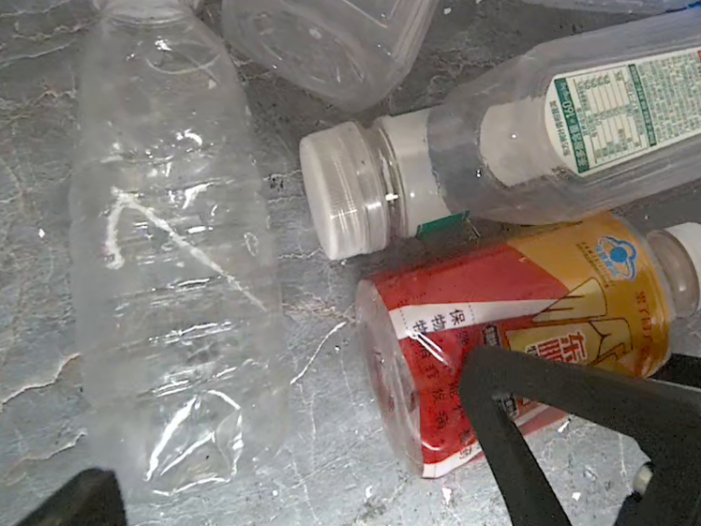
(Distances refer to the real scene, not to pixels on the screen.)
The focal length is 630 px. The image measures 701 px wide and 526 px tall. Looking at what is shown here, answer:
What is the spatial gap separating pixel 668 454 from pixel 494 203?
92 millimetres

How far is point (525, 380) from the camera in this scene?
0.172 metres

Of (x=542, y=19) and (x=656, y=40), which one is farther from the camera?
(x=542, y=19)

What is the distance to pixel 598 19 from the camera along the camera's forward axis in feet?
0.827

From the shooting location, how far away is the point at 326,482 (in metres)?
0.243

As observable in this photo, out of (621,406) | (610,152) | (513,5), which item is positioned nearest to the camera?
(621,406)

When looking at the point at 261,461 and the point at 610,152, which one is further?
the point at 261,461

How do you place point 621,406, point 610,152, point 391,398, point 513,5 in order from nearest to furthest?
point 621,406, point 610,152, point 391,398, point 513,5

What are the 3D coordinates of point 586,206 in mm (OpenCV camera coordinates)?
(78, -18, 199)

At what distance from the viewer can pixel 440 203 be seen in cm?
21.0

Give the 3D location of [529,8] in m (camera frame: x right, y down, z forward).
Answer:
(0.076, -0.101, 0.247)

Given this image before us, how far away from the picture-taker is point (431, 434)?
19.5 centimetres

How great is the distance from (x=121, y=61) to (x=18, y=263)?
2.96 inches

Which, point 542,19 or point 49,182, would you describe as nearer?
point 49,182

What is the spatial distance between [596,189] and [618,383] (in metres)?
0.071

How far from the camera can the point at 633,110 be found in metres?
0.193

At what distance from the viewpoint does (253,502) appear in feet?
0.784

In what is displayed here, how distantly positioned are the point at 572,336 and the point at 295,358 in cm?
9.9

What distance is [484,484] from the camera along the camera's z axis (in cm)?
25.3

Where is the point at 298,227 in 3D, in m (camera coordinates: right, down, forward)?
(-0.017, -0.014, 0.237)

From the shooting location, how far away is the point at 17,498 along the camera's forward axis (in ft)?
0.744

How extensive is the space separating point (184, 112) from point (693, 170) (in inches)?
6.55
